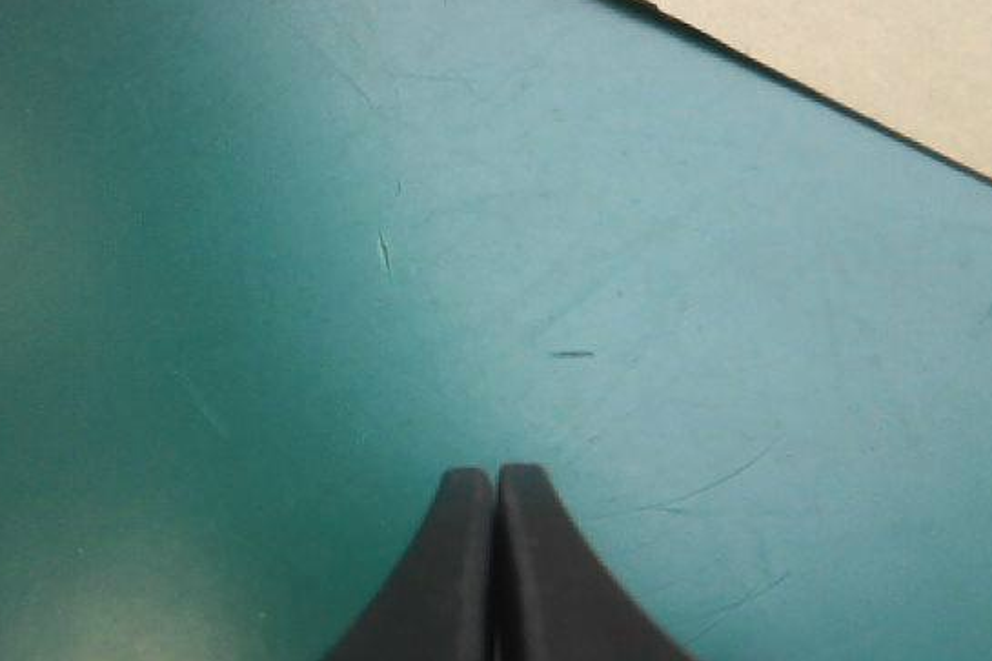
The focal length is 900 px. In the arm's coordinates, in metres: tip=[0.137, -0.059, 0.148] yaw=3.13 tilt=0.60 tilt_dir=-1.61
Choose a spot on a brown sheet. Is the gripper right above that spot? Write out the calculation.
Brown sheet: at (858, 13)
Where the gripper would land: (489, 526)
Error right in the image ≈ 0.094 m
Error up in the image ≈ 0.120 m
Image right, in the arm's axes = (cos(yaw), sin(yaw)) = (cos(3.13), sin(3.13)) = (-1.000, 0.012)
Image up, in the arm's axes = (-sin(yaw), cos(yaw)) = (-0.012, -1.000)
Move = error right * image right + error up * image up = 0.094 * (-1.000, 0.012) + 0.120 * (-0.012, -1.000) = (-0.095, -0.119) m
New position = tip + move = (0.137, -0.059) + (-0.095, -0.119) = (0.042, -0.178) m
Distance to move = sqrt((-0.095)^2 + (-0.119)^2) = 0.152 m
Lined up (within 0.02 m)? 0.152 >= 0.02, so no
